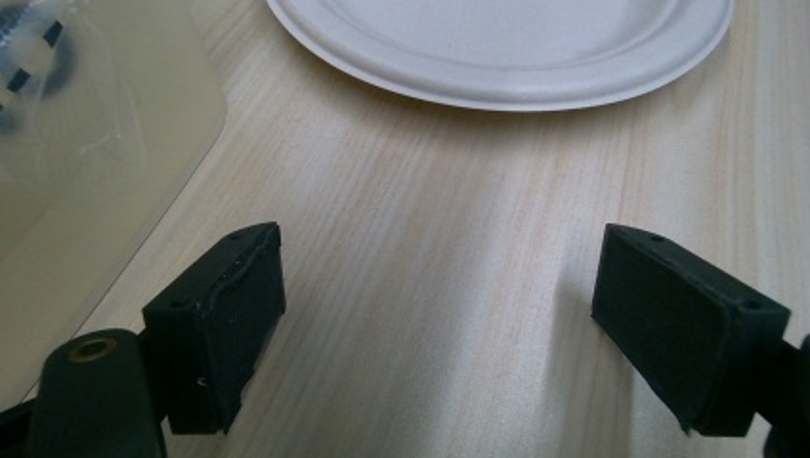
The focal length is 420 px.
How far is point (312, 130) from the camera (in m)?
0.131
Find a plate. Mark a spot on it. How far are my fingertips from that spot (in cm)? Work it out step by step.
Where the fingertips would meet: pixel (440, 256), depth: about 11.4 cm
Plate: pixel (488, 54), depth: about 14.6 cm
Ahead = object depth - fingertip depth = 14.6 - 11.4 = 3.2 cm
Right of the fingertips: about 2.0 cm
Down from the fingertips: about -6.9 cm
Straight-line distance = sqrt(ahead^2 + right^2 + down^2) = sqrt(3.2^2 + 2.0^2 + (-6.9)^2) = 7.9 cm
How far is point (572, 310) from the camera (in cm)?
10.4
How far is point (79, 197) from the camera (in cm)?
8.7
